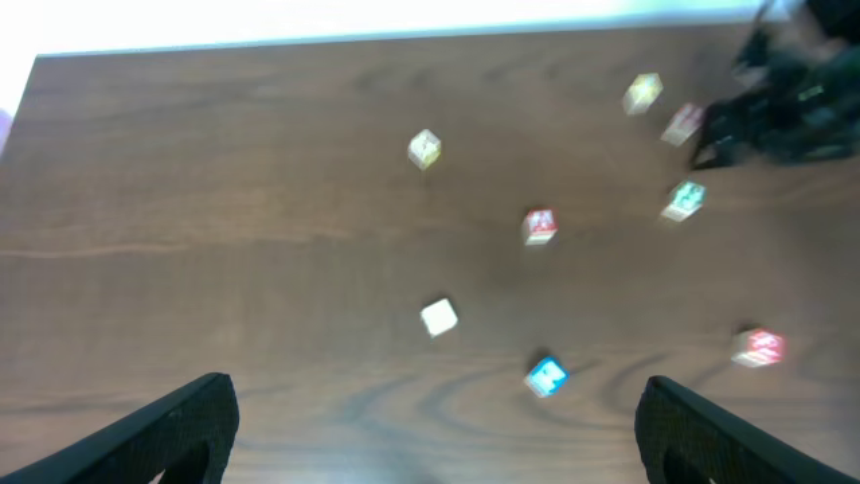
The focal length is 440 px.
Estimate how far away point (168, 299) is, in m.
0.544
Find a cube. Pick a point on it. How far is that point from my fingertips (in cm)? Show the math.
Where the fingertips would meet: pixel (428, 396), depth ≈ 9.5 cm
Cube: pixel (539, 223), depth ≈ 54.8 cm
Forward = object depth - fingertip depth = 54.8 - 9.5 = 45.3 cm
Right of the fingertips ≈ 13.4 cm
Down from the fingertips ≈ -5.7 cm
Distance = √(forward² + right² + down²) = √(45.3² + 13.4² + (-5.7)²) = 47.6 cm
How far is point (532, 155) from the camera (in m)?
0.620
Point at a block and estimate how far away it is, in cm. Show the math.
Location: (437, 315)
Opposite edges: (425, 324), (454, 309)
Apparent size = √((454 - 425)² + (324 - 309)²) = 33 px
Real size ≈ 3.7 cm
Distance = focal length · real size / apparent size = 440 · 3.7 / 33 = 49.3 cm
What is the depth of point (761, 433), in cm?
6.8
